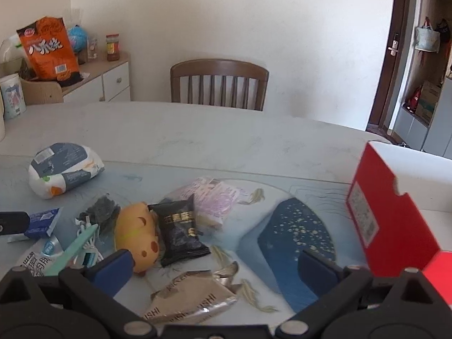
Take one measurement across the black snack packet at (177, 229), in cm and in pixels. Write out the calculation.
True span ≈ 6.7 cm
Opposite edges: (169, 200), (185, 259)
Apparent span = sqrt((185 - 169)^2 + (259 - 200)^2) = 61 px
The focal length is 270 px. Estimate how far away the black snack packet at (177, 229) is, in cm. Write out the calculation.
Distance from the camera = focal length * true span / apparent span = 270 * 6.7 / 61 = 29.7 cm
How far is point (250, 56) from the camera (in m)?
1.156
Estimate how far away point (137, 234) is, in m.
0.260
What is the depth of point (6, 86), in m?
0.560
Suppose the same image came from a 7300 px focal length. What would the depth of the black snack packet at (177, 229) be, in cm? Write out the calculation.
Distance from the camera = focal length * true span / apparent span = 7300 * 6.7 / 61 = 801.8 cm
